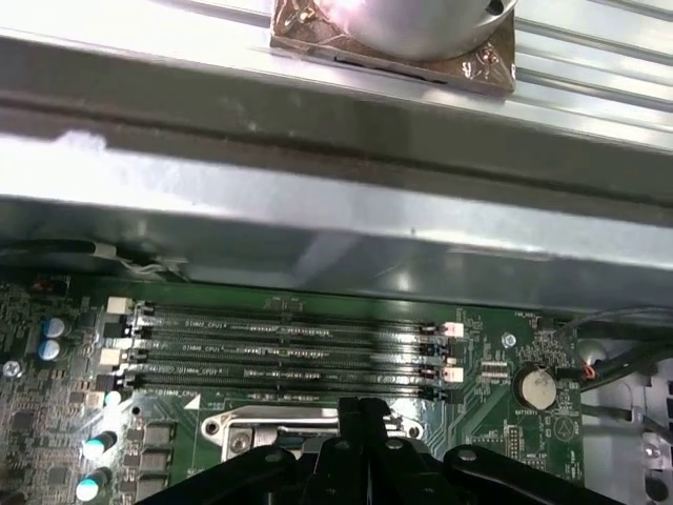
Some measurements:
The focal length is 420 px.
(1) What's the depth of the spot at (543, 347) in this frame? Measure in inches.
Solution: 8.8 inches
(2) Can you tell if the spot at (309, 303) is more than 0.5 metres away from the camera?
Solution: no
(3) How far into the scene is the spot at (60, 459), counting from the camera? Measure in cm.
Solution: 16.9 centimetres
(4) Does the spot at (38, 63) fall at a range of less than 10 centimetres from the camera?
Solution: yes
